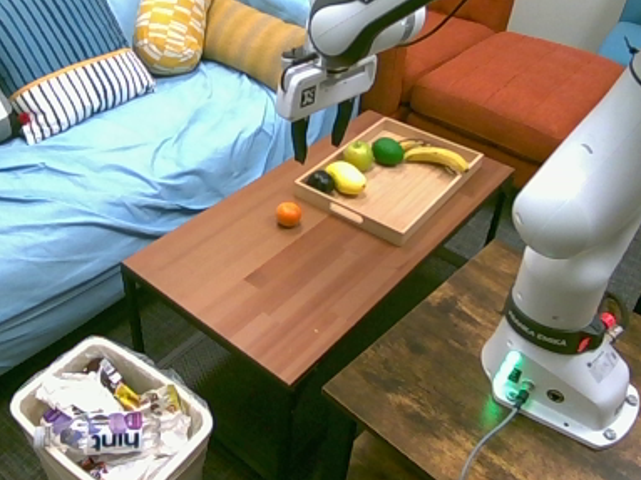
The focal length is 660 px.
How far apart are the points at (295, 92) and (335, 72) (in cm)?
7.8
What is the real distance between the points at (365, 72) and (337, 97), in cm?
7.0
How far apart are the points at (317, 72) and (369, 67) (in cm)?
12.6
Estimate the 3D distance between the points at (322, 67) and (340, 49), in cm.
15.9
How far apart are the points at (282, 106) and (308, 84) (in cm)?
5.3
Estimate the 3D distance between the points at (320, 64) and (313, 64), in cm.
1.2
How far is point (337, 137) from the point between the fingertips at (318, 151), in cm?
4.3
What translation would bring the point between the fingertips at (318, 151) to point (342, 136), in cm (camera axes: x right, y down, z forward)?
4.1, -2.6, 0.6
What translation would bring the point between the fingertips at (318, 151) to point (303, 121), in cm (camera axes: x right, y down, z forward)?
-3.2, -4.3, -8.6
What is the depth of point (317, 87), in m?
1.032
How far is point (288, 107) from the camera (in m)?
1.008
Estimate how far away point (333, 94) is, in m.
1.065
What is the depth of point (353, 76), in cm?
107.9
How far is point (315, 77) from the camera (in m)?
1.013
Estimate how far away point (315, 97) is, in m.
1.037
